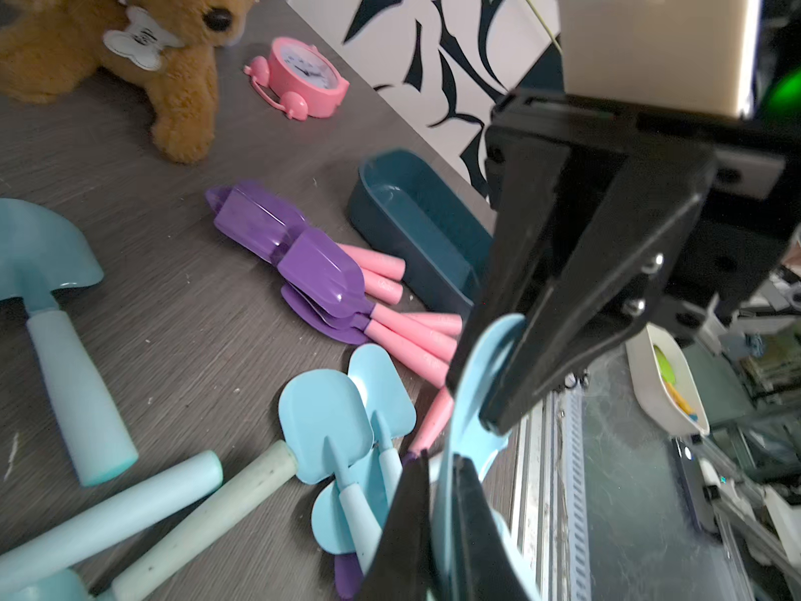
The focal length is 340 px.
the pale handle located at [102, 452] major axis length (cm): 10.4
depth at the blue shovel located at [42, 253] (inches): 8.7
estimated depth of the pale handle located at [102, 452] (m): 0.193
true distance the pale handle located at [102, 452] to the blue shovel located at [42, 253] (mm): 132
